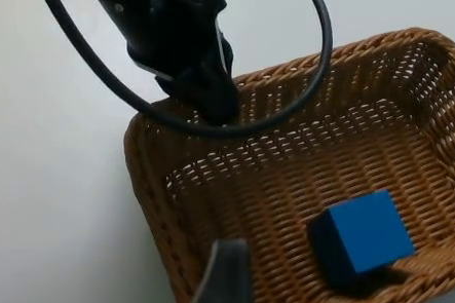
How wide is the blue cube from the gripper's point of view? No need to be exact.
3 in

